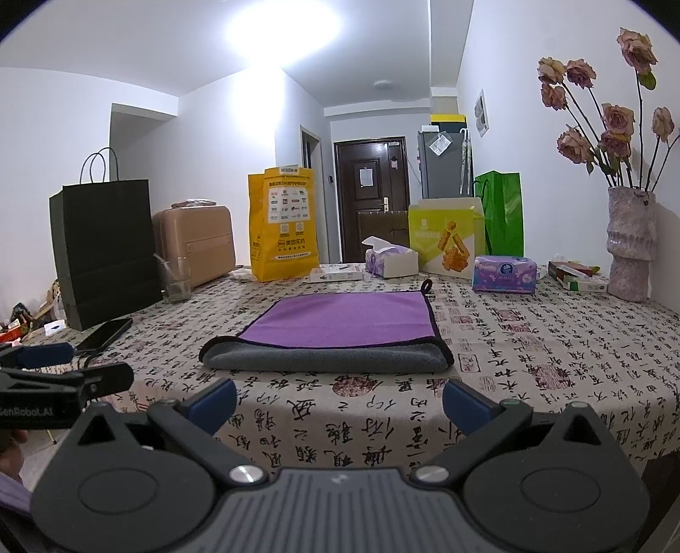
Input: What distance is point column 227, row 52 from the camera at? Measure in cm.
Output: 223.8 centimeters.
Input: Need to know if point column 75, row 346 is further from the camera than point column 225, row 129.
Output: No.
Input: How far do you reckon point column 405, row 64 is from point column 180, row 382? Measure in cm.
Output: 395.8 centimeters.
Input: Compute the depth of point column 405, row 64 in camera coordinates. Measure in cm.
Output: 284.9 centimeters.
Input: Is point column 318, row 414 farther from the camera than point column 180, row 382, or is it the other way around?
Output: Point column 180, row 382.
